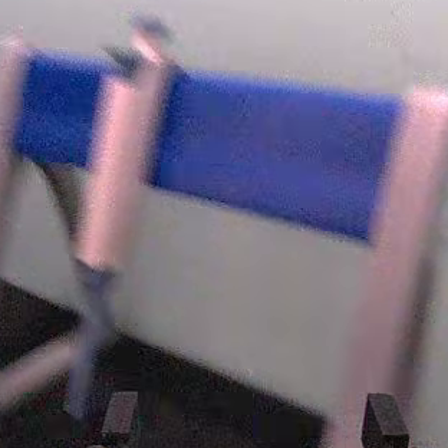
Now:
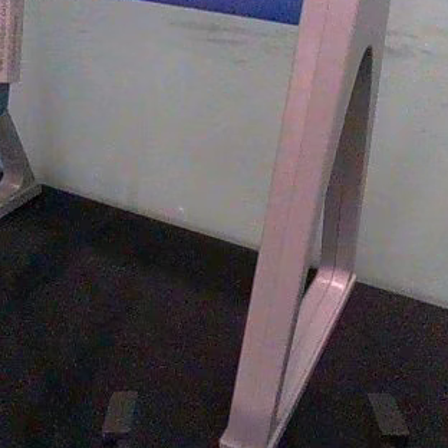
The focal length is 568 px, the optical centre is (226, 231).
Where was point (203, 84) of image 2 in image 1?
[277, 256]
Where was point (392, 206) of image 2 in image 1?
out of view
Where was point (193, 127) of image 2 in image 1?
[265, 292]
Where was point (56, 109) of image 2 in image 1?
[144, 266]
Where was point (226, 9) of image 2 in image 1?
[307, 224]
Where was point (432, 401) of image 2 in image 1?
out of view
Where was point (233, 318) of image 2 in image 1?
out of view
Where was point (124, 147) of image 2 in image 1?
[201, 304]
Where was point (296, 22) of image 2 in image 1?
[366, 240]
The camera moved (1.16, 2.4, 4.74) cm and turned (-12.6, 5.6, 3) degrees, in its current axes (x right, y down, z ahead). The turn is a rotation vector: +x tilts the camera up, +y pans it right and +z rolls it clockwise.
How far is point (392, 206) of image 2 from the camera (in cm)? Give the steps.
Match in image 1: out of view, so can't triangulate
Depth by eye ≈ 37.8 cm
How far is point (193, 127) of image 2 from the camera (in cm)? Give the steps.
Match in image 1: (265, 292)
Lens distortion: small
Without the rotation = (265, 292) rotated by (12.6, -5.6, -3) degrees = (209, 166)
Disparity in y = 166 - 127 = 39 px
Pixels from centre = 166 - 231 = -65 px
Depth = (focal length × move down - pixels from centre × move ahead) / disparity = (568 × 2.4 - (-65) × 4.74) / 39 = (1363.2 - (-308.1)) / 39 = 1671.3 / 39 = 42.9 cm
